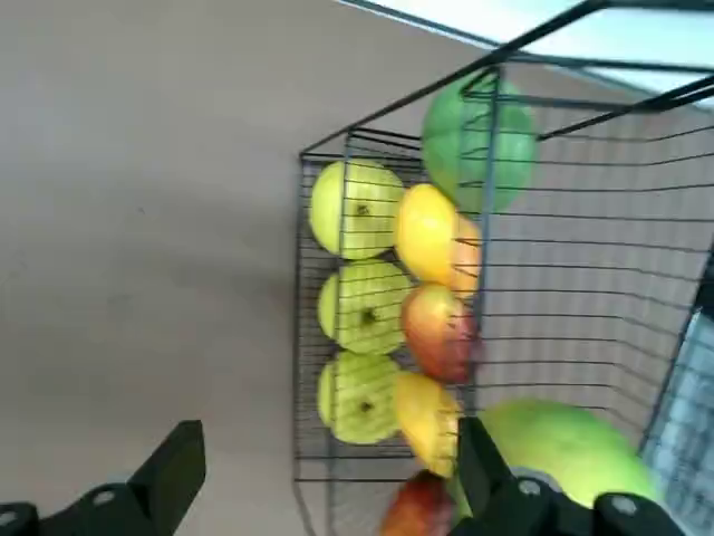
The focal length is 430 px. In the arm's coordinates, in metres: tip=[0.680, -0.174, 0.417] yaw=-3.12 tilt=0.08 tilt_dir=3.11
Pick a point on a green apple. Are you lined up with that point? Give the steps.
Green apple: at (375, 190)
Where the gripper would land: (329, 283)
Offset right in the image ≈ 0.048 m
Offset up in the image ≈ 0.101 m
Image right, in the arm's axes = (cos(yaw), sin(yaw)) = (cos(-3.12), sin(-3.12)) = (-1.000, -0.022)
Image up, in the arm's axes = (-sin(yaw), cos(yaw)) = (0.022, -1.000)
Move = offset right · image right + offset up · image up = 0.048 · (-1.000, -0.022) + 0.101 · (0.022, -1.000) = (-0.046, -0.102) m
Target = tip + move = (0.680, -0.174) + (-0.046, -0.102) = (0.634, -0.276) m
Distance to move = √((-0.046)² + (-0.102)²) = 0.112 m
Lined up (within 0.02 m)? 0.112 ≥ 0.02, so no
